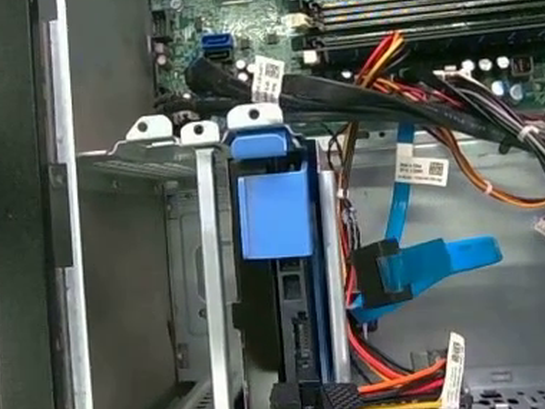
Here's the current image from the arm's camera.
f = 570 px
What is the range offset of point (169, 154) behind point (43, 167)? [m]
0.028m
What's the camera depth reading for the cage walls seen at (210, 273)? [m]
0.181m
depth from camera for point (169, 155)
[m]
0.201m
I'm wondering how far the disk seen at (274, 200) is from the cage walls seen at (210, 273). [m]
0.031m
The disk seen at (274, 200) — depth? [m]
0.176m
